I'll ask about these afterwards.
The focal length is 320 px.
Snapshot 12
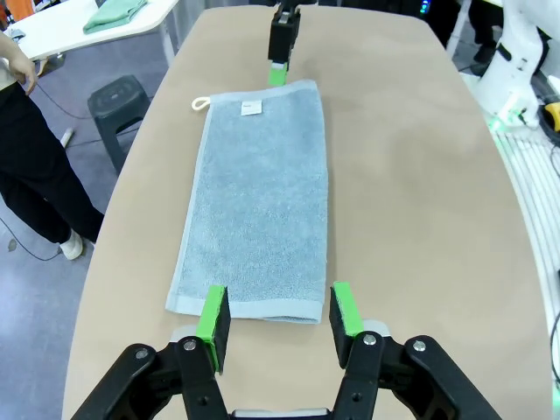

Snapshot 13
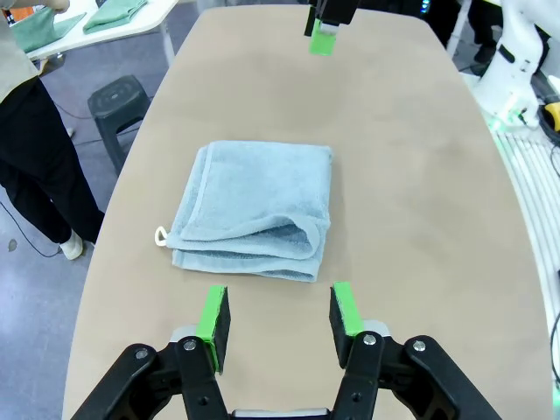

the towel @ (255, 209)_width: 184 millimeters
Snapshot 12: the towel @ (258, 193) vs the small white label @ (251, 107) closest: the towel
